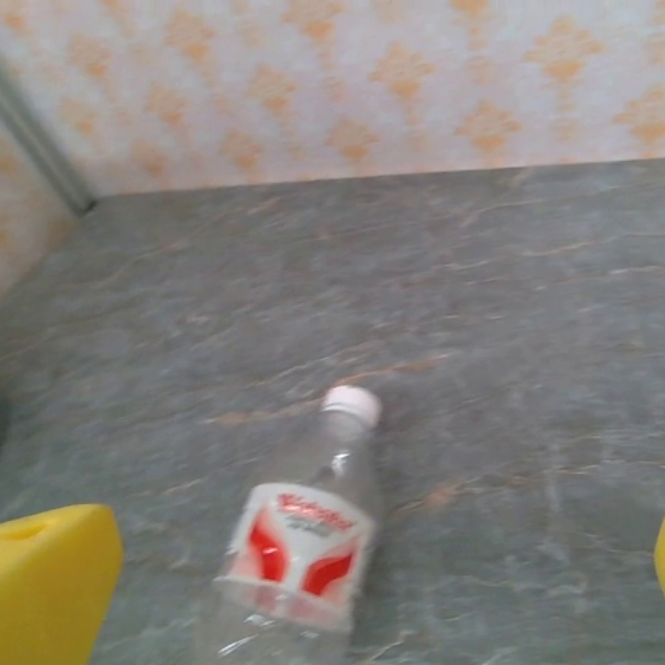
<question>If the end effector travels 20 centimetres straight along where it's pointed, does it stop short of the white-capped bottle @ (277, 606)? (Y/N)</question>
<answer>N.</answer>
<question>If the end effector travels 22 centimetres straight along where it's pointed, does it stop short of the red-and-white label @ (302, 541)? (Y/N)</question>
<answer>N.</answer>
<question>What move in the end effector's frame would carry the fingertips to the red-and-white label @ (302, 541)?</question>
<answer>Go 38 millimetres left, 118 millimetres down and 106 millimetres forward.</answer>
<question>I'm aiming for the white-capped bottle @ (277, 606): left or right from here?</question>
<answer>left</answer>
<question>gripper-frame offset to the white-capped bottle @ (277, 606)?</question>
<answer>In the tool frame, the offset from the fingertips to the white-capped bottle @ (277, 606) is 46 millimetres left, 131 millimetres down and 83 millimetres forward.</answer>
